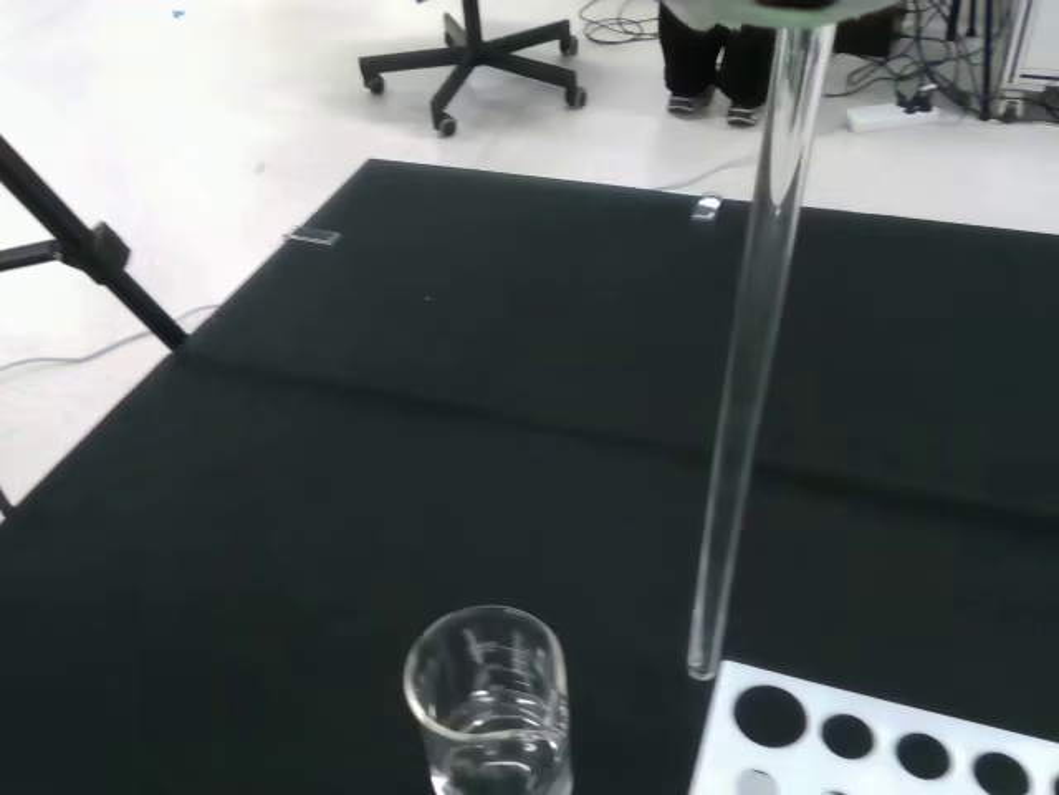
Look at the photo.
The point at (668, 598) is 0.0 in above the table.
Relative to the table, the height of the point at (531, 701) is 1.6 in.
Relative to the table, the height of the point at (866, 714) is 3.1 in.
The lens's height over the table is 17.8 in.
